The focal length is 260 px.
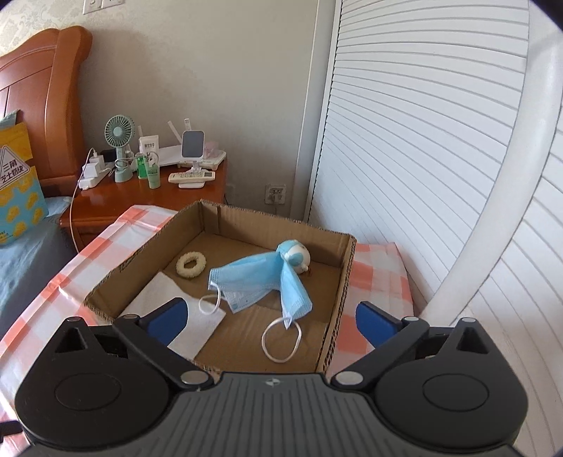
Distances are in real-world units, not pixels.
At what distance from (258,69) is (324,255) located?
724 millimetres

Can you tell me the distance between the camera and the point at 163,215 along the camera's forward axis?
490mm

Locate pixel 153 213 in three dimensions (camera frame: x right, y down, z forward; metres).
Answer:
(-0.242, -0.058, 0.497)

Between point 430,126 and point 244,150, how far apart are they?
2.376ft

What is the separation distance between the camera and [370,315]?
0.113 meters

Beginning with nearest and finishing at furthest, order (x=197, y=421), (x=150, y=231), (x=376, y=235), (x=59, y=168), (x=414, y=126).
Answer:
1. (x=197, y=421)
2. (x=414, y=126)
3. (x=150, y=231)
4. (x=376, y=235)
5. (x=59, y=168)

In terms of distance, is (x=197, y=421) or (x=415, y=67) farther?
(x=415, y=67)

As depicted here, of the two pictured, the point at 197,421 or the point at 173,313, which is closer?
the point at 197,421

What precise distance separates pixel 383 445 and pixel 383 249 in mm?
466

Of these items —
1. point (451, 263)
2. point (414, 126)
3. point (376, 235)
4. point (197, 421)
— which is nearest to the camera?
point (197, 421)

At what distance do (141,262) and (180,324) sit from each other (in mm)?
227

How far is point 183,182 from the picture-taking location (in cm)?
70.4

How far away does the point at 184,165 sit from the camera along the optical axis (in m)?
0.795

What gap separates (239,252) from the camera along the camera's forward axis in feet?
1.331

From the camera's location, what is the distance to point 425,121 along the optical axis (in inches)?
13.64

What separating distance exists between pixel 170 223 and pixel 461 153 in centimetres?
42.8

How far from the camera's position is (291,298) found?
0.942 feet

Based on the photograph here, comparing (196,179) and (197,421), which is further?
(196,179)

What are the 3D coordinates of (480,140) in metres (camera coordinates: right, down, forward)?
(0.270, -0.131, 0.239)

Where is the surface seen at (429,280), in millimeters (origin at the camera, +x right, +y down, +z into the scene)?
(255, 62, 366)

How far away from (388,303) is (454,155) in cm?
24.2

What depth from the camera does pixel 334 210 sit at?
795mm

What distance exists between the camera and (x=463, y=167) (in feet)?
0.918
